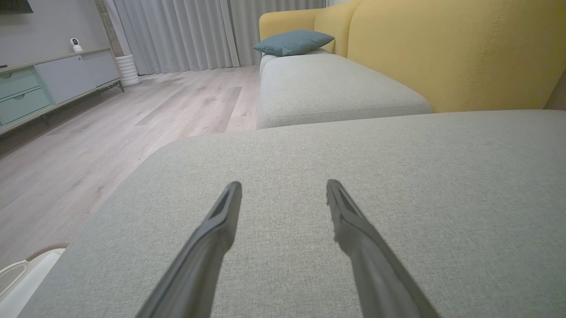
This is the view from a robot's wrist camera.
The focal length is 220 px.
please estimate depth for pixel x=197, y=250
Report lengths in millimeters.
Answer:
67
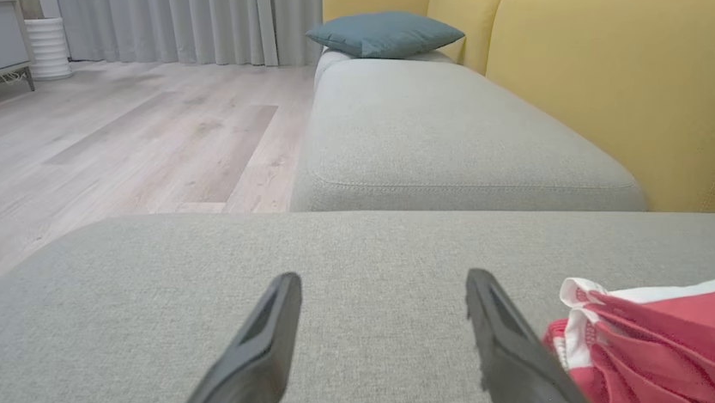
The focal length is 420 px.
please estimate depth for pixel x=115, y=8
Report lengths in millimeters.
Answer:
3464
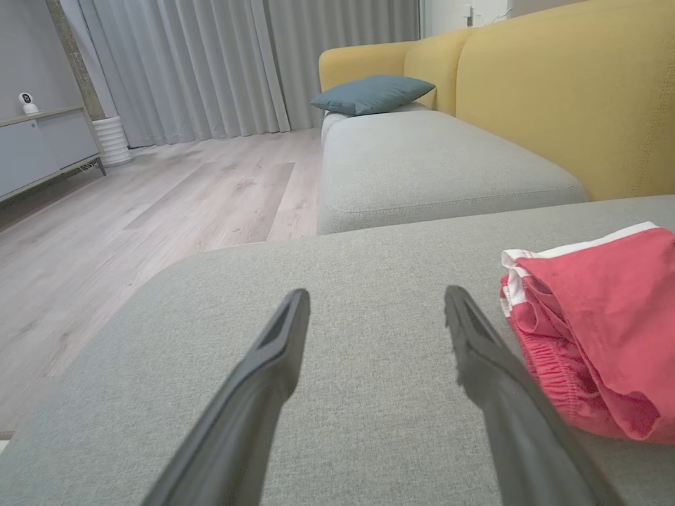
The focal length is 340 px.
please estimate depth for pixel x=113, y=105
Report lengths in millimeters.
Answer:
3568
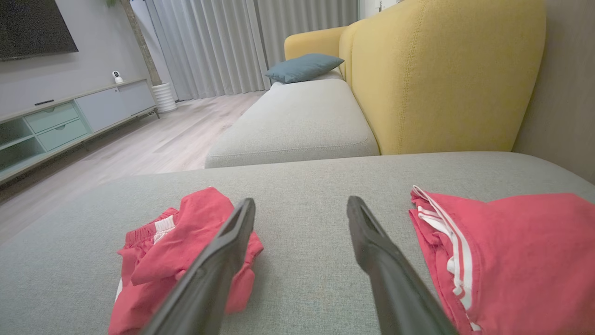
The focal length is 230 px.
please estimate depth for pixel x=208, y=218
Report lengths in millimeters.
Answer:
261
